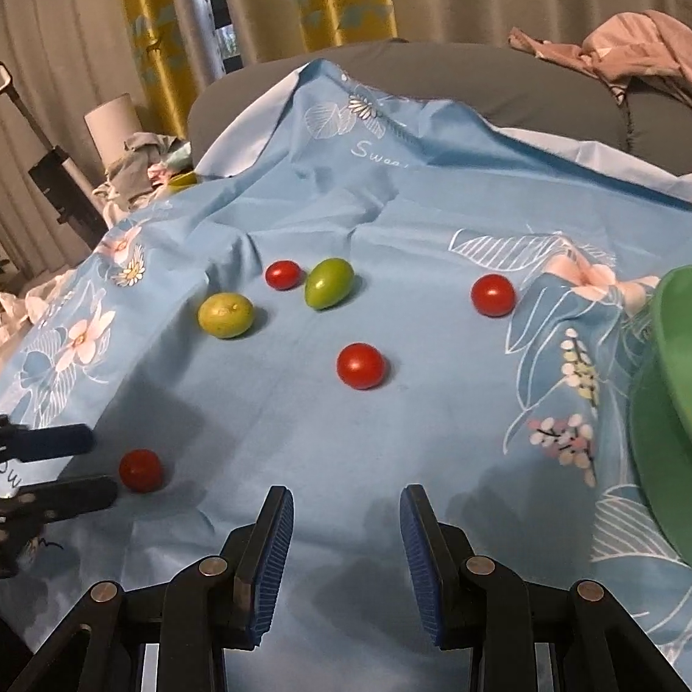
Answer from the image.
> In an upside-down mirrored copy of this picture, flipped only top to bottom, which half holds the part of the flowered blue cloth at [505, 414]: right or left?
Right.
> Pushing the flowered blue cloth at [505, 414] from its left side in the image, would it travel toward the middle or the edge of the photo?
The edge.
